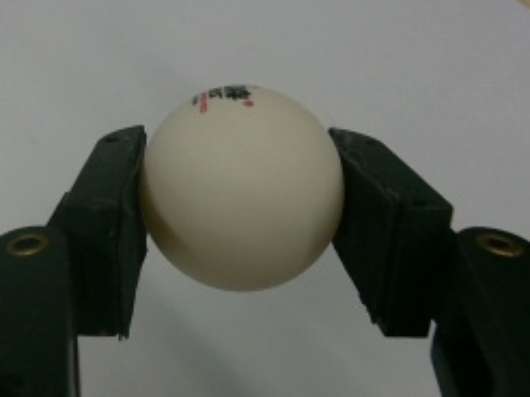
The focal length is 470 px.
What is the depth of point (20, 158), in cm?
18.4
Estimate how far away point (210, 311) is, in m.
0.167
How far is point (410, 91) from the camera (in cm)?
21.8
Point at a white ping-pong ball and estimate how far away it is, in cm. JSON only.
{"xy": [240, 184], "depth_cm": 7.6}
